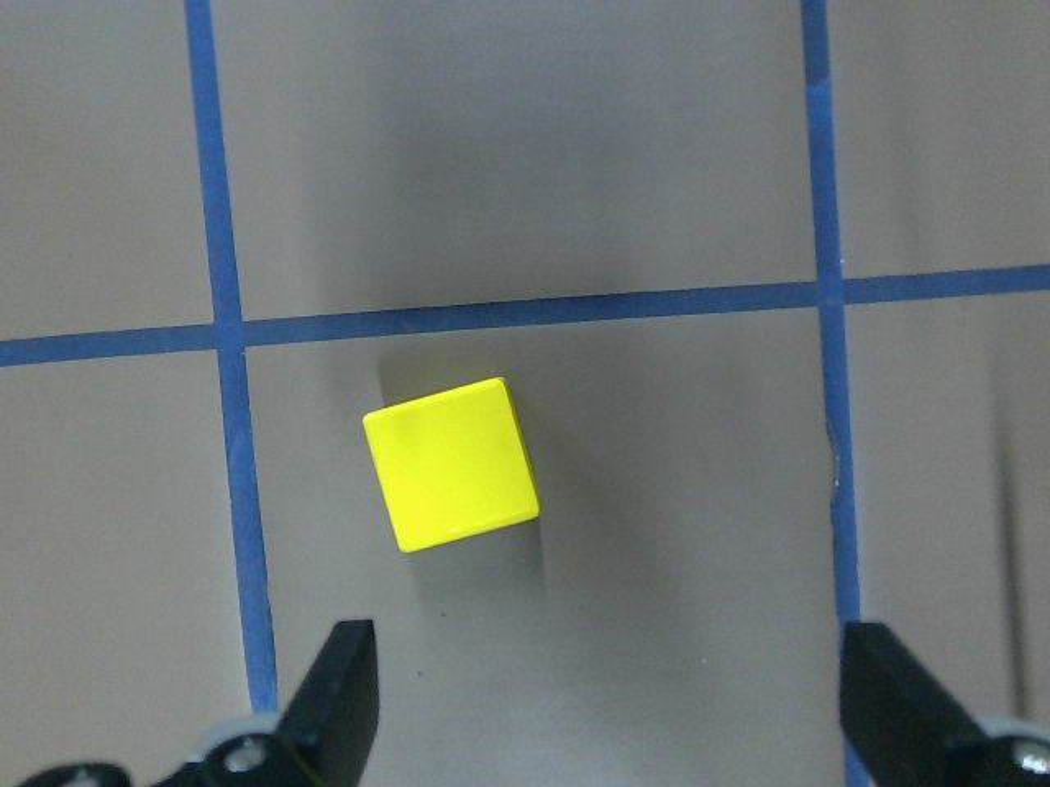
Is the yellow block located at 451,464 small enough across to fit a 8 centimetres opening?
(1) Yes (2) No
(1) Yes
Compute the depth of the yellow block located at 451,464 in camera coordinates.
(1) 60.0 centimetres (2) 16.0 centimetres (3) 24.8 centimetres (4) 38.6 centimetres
(3) 24.8 centimetres
